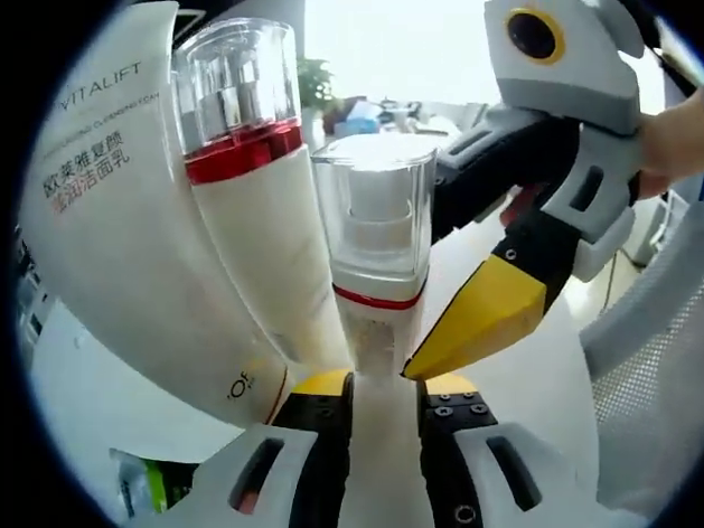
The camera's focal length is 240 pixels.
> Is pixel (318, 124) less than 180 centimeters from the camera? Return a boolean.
true
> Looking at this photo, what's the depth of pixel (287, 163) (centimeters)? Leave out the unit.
6.7
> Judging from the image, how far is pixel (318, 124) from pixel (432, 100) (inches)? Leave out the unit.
56.0
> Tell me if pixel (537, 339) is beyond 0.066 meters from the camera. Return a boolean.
true
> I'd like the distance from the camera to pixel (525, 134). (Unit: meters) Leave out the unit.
0.074
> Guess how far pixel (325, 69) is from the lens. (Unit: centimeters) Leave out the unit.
63.7
